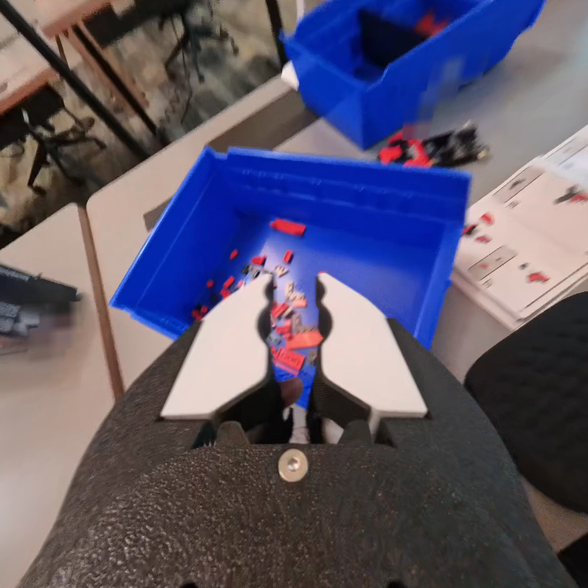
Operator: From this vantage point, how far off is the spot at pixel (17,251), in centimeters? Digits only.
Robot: 49.1
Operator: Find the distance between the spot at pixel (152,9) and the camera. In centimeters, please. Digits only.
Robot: 110.9
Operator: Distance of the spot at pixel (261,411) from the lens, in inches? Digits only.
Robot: 2.9
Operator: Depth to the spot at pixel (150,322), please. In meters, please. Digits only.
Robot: 0.229
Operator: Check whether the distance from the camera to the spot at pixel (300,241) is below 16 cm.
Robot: no
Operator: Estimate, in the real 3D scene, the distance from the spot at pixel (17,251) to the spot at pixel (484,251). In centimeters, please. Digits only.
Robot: 79.5
